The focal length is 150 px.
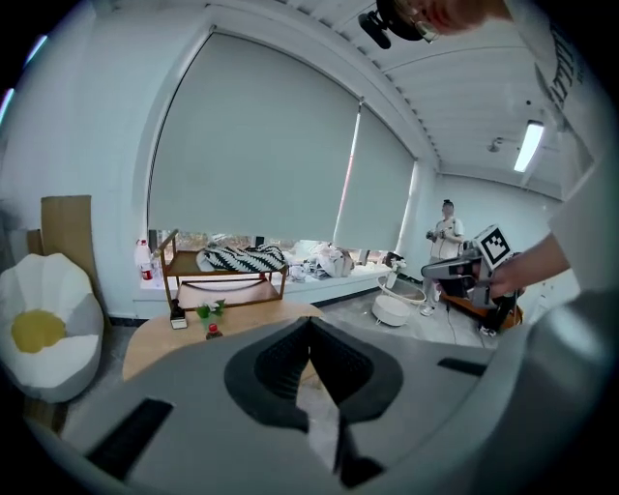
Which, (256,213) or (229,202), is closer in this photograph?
(229,202)

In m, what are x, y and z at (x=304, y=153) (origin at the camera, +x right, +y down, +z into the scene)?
(-0.048, -0.861, 1.193)

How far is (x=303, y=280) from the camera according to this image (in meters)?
1.385

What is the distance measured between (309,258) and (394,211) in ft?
5.579

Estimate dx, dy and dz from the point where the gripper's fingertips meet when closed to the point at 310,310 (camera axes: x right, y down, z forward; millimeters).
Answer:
(1, 345, 777)

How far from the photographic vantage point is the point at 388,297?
1781 mm

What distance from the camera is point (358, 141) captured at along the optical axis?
4.740 ft

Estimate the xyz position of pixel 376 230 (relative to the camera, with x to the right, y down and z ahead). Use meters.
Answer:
(1.017, -0.265, 2.099)

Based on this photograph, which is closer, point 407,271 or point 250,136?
point 250,136

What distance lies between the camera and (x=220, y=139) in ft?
2.722

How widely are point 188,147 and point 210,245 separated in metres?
0.738

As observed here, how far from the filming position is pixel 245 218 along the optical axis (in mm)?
1123

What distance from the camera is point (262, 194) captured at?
3.729 ft

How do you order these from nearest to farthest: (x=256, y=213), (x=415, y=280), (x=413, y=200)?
(x=256, y=213)
(x=413, y=200)
(x=415, y=280)

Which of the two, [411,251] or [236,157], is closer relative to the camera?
[236,157]

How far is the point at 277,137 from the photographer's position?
1.031 m

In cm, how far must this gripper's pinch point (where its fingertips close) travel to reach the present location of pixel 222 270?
73.2

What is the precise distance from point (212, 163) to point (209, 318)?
40.04 inches

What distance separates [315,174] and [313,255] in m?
0.854

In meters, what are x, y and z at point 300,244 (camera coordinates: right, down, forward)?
(-0.118, -0.051, 1.869)

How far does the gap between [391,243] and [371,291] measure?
960 mm

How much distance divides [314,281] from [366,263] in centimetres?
119.6

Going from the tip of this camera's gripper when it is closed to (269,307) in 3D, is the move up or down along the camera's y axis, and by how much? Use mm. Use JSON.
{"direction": "down", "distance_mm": 306}

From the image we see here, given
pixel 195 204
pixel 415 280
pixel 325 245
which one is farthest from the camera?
pixel 415 280

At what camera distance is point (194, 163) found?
0.800 m

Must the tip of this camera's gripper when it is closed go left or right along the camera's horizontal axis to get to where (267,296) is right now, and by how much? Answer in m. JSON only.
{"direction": "left", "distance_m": 0.296}

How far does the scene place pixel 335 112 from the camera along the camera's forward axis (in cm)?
118.7
